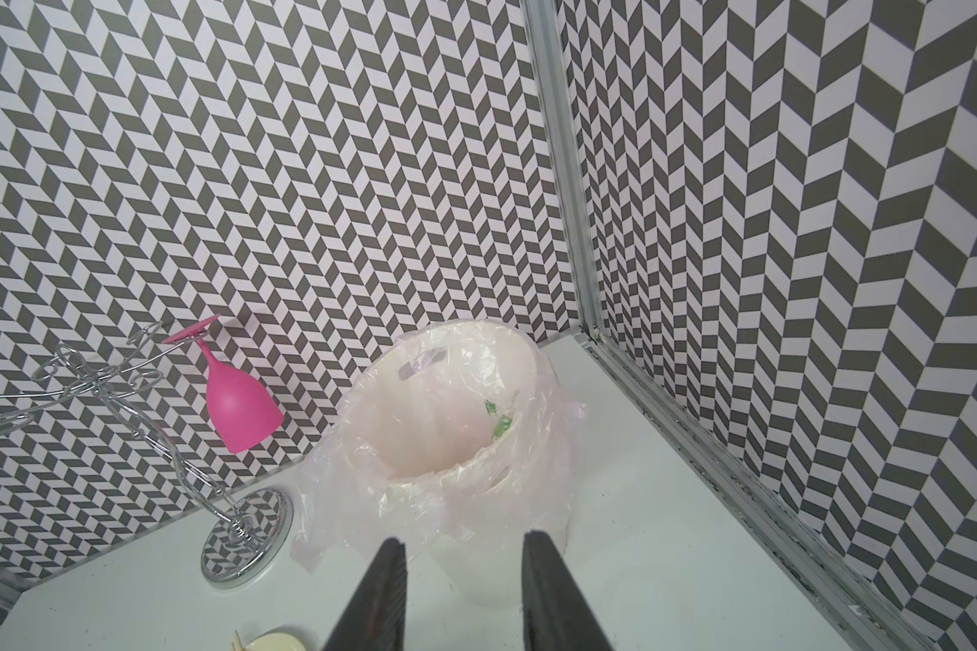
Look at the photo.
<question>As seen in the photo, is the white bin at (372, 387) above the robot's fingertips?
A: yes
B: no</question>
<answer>A</answer>
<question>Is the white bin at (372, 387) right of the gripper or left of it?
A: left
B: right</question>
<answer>A</answer>
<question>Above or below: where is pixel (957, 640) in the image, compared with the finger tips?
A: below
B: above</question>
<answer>A</answer>
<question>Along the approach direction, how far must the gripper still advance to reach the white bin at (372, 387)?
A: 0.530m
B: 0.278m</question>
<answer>B</answer>
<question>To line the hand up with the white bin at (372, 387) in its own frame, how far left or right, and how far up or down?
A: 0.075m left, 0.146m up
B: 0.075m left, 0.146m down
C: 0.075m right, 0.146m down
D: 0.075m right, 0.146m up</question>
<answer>B</answer>
